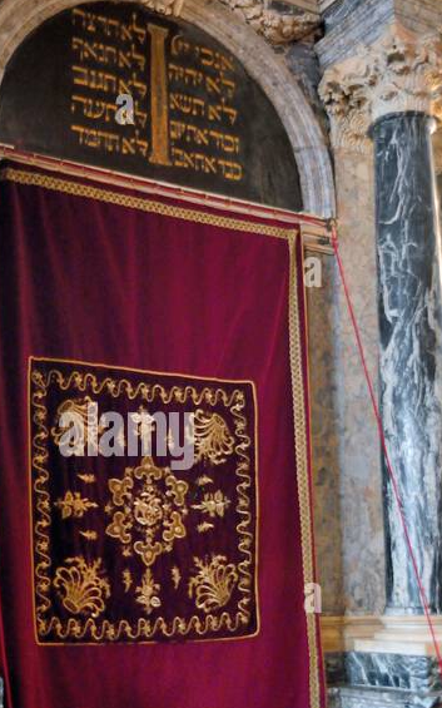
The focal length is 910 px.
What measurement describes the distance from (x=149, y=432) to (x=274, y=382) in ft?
2.06

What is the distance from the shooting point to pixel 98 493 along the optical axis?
3.11 m

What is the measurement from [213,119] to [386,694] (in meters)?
2.39

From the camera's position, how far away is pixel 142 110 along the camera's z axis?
375 centimetres

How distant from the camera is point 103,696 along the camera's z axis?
292cm

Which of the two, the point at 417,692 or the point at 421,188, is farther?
the point at 421,188

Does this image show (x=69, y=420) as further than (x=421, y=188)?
No

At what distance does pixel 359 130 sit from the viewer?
4.15m

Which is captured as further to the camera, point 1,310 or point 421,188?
point 421,188

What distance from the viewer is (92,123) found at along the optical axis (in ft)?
11.7

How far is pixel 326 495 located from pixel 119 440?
3.36ft

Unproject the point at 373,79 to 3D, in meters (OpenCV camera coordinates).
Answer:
(0.61, -1.09, 4.02)

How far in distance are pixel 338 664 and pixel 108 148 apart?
2.19m

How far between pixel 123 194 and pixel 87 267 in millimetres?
327

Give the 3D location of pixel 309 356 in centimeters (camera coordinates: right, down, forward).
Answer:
(36, 2, 386)

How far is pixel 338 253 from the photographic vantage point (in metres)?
4.04

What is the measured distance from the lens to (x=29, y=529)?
9.46 ft

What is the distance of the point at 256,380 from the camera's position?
3.61 m

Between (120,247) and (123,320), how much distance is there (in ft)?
0.90

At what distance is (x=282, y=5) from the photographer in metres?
4.27

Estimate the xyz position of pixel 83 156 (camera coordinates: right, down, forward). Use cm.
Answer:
(-53, -73, 353)
